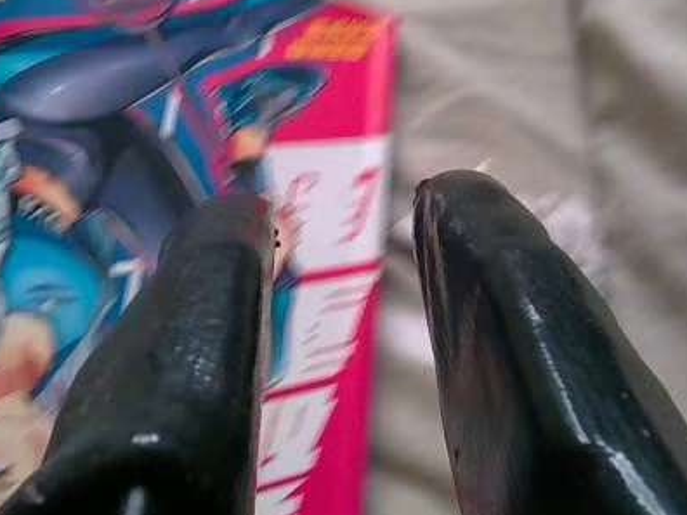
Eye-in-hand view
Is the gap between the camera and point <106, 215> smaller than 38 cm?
Yes
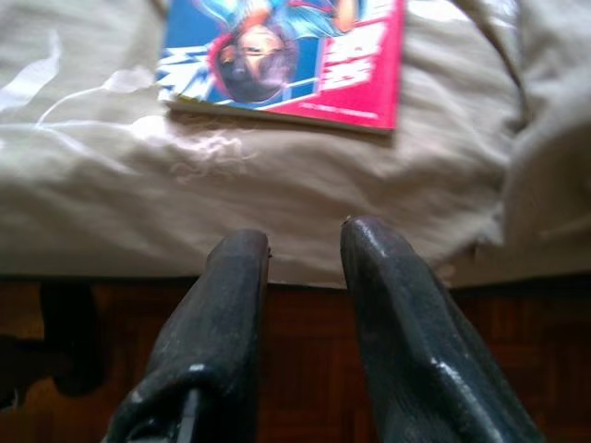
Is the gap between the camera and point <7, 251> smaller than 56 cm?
Yes
